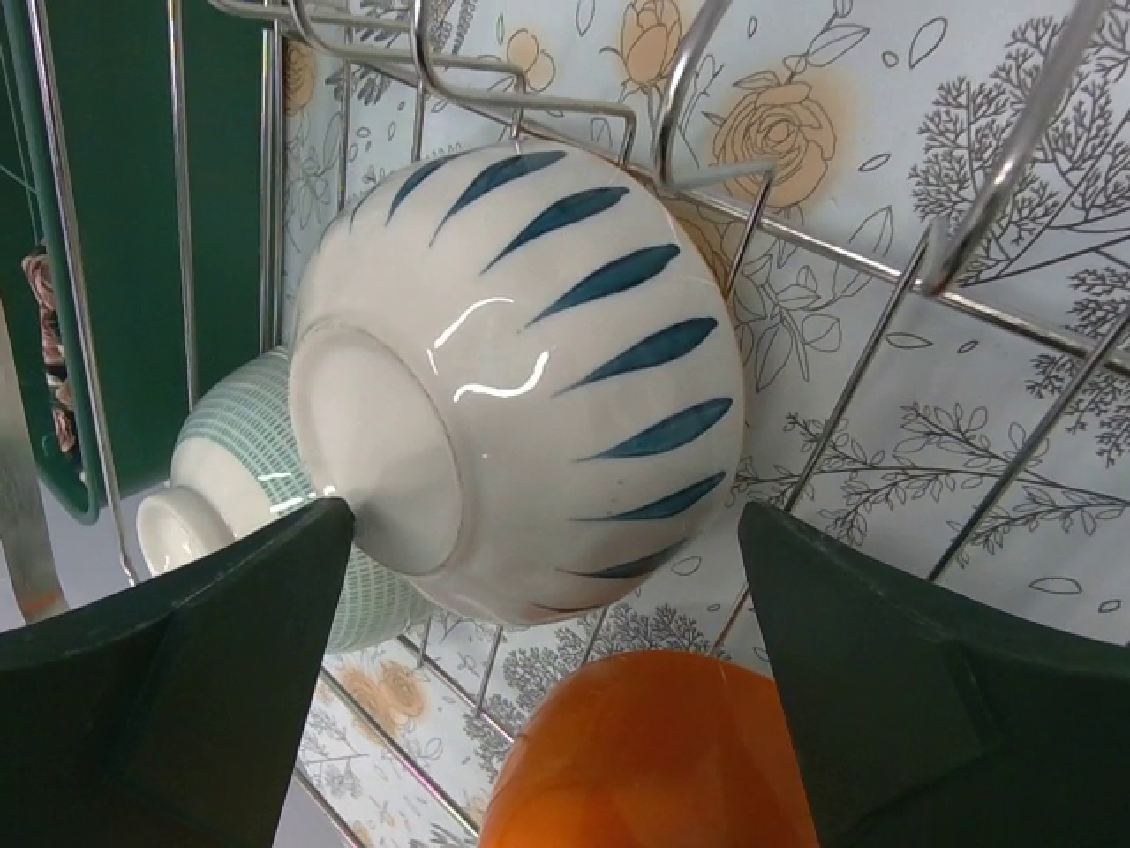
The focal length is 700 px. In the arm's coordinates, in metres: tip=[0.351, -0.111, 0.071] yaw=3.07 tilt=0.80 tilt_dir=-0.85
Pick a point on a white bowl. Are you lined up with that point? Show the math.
White bowl: at (516, 378)
Where the gripper would land, going straight down: (544, 514)
Offset right in the image ≈ 0.008 m, ignoring height (the point only appears left of the landing spot because of the viewpoint)
Offset up in the image ≈ 0.037 m
Image right, in the arm's axes = (cos(yaw), sin(yaw)) = (cos(3.07), sin(3.07)) = (-0.997, 0.072)
Image up, in the arm's axes = (-sin(yaw), cos(yaw)) = (-0.072, -0.997)
Move = offset right × image right + offset up × image up = 0.008 × (-0.997, 0.072) + 0.037 × (-0.072, -0.997) = (-0.011, -0.036) m
Goal = tip + move = (0.351, -0.111) + (-0.011, -0.036) = (0.340, -0.147) m
Length of the move = √((-0.011)² + (-0.036)²) = 0.038 m
Lined up (within 0.02 m)? 0.038 ≥ 0.02, so no
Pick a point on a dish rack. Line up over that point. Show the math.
Dish rack: at (947, 246)
Where the gripper would land, going straight down: (544, 514)
Offset right in the image ≈ 0.060 m
Offset up in the image ≈ 0.056 m
Image right, in the arm's axes = (cos(yaw), sin(yaw)) = (cos(3.07), sin(3.07)) = (-0.997, 0.072)
Image up, in the arm's axes = (-sin(yaw), cos(yaw)) = (-0.072, -0.997)
Move = offset right × image right + offset up × image up = 0.060 × (-0.997, 0.072) + 0.056 × (-0.072, -0.997) = (-0.064, -0.052) m
Goal = tip + move = (0.351, -0.111) + (-0.064, -0.052) = (0.287, -0.163) m
Length of the move = √((-0.064)² + (-0.052)²) = 0.082 m
Lined up already (within 0.02 m)? 0.082 ≥ 0.02, so no
